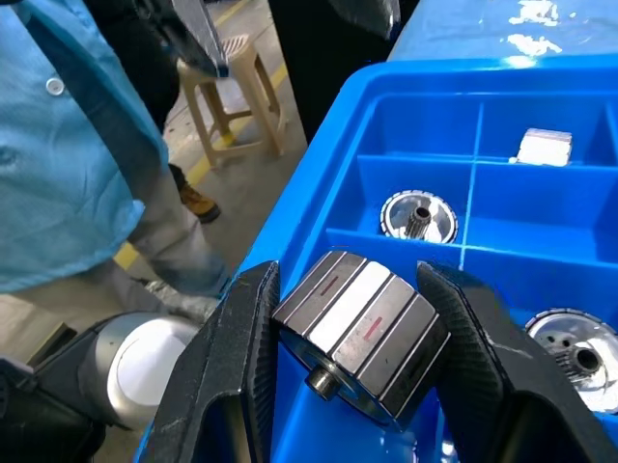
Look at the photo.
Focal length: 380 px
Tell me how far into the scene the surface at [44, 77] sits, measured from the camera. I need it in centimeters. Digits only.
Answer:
41
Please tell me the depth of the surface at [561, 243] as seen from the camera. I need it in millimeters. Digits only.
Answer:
172
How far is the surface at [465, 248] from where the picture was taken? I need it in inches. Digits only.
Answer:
6
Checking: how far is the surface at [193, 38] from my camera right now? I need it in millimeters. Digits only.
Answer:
107
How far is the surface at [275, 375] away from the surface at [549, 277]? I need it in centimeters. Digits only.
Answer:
11
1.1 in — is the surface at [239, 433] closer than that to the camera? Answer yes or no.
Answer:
no
